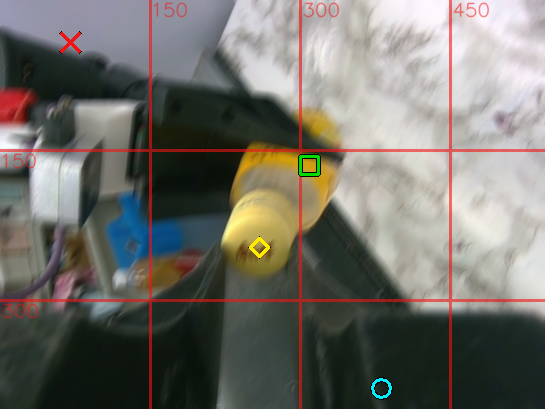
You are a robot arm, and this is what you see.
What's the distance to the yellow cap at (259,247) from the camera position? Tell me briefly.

It's about 13.5 cm away.

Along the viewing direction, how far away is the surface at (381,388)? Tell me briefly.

About 3.0 cm.

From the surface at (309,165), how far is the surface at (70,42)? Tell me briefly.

Somewhere around 60.6 cm.

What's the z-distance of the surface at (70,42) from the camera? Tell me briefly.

I'd say 59.0 cm.

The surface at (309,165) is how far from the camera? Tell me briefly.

The depth is 20.8 cm.

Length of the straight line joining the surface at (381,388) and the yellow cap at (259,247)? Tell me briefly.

About 10.6 cm, straight-line.

